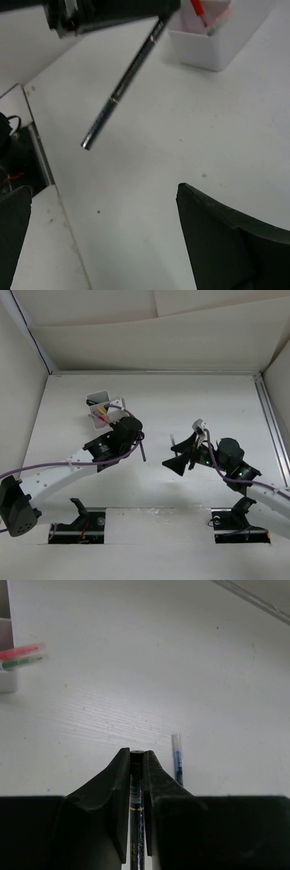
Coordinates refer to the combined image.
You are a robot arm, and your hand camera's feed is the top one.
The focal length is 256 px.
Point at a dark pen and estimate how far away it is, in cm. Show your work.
Position in the image: (121, 87)
Edge pixels: (84, 148), (169, 12)
Apparent size = sqrt((169 - 84)**2 + (148 - 12)**2) = 160 px
Actual size ~ 12.9 cm
Depth = focal length * actual size / apparent size = 256 * 12.9 / 160 = 20.6 cm
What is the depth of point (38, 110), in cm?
61.0
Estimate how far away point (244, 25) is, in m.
0.388
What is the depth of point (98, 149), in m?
0.454
